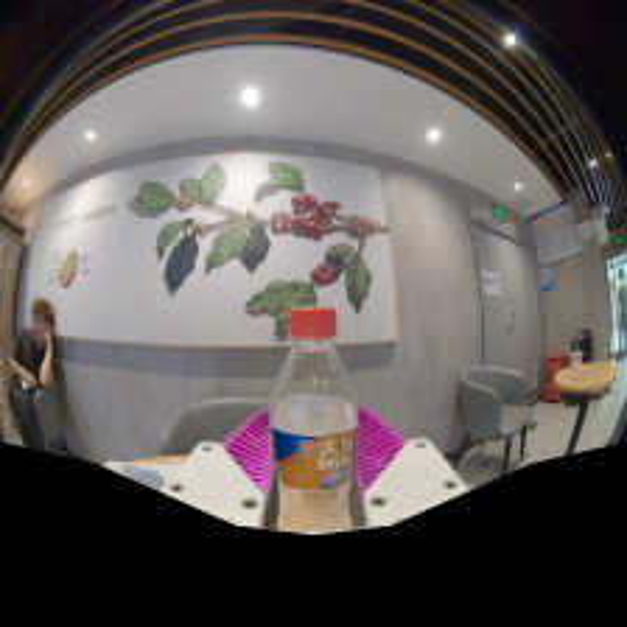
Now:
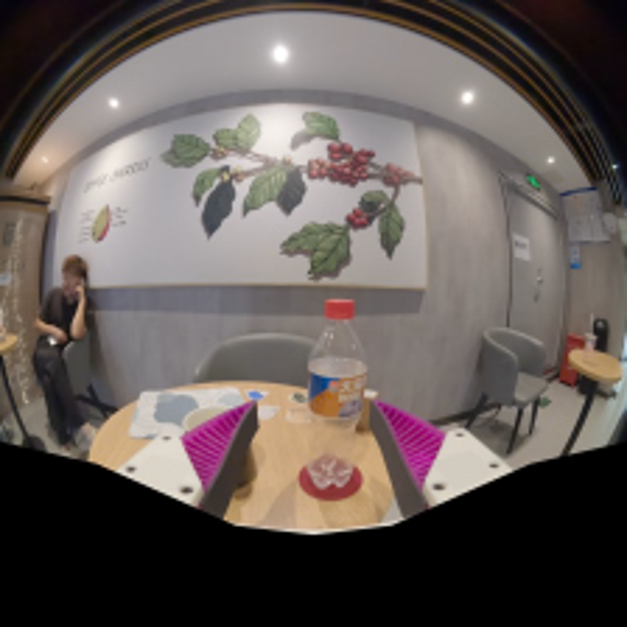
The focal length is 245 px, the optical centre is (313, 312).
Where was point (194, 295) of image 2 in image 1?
[157, 355]
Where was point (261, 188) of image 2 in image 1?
[225, 244]
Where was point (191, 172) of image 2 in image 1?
[156, 223]
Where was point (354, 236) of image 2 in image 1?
[320, 293]
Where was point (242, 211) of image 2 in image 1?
[205, 268]
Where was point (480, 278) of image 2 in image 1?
[451, 322]
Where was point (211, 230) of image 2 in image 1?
[174, 287]
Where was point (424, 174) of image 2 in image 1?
[389, 223]
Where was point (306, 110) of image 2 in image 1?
[272, 160]
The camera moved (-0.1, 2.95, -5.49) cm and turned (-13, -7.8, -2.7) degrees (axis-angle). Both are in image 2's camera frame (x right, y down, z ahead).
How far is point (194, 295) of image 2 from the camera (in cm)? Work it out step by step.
In image 1: (157, 355)
Lens distortion: too large to triangulate
Depth ≈ 132.9 cm
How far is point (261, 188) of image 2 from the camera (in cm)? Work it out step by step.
In image 1: (225, 244)
Lens distortion: too large to triangulate
Depth ≈ 122.3 cm
